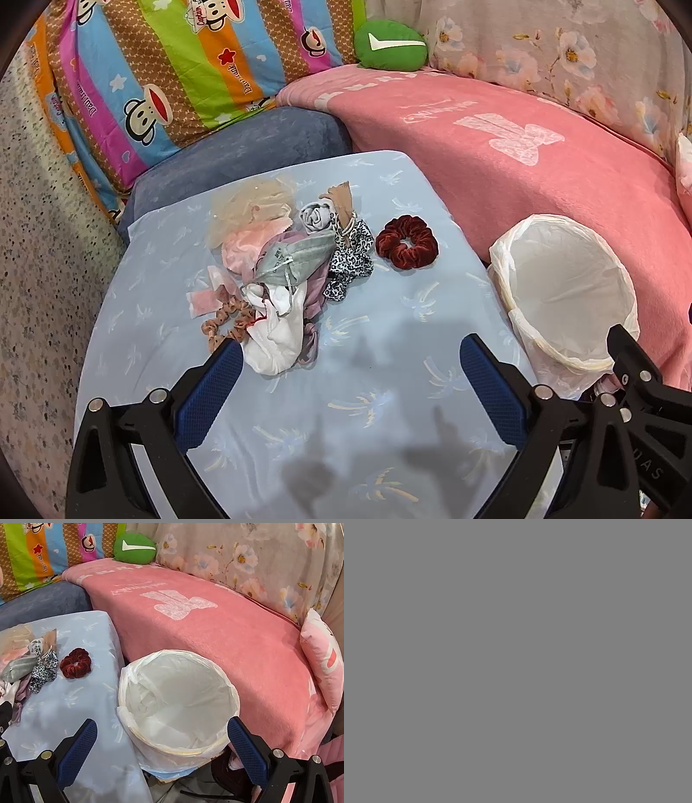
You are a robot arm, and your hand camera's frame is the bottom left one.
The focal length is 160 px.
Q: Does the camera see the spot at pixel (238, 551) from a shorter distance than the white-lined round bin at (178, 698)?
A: nope
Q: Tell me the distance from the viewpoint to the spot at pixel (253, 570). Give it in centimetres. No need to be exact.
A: 72
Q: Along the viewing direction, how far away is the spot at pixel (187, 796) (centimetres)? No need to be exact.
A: 69
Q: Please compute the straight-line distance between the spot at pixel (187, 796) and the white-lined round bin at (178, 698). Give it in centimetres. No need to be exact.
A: 70
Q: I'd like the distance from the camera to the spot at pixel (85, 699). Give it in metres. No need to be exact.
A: 0.27
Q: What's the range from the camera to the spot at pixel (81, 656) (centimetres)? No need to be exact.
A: 31
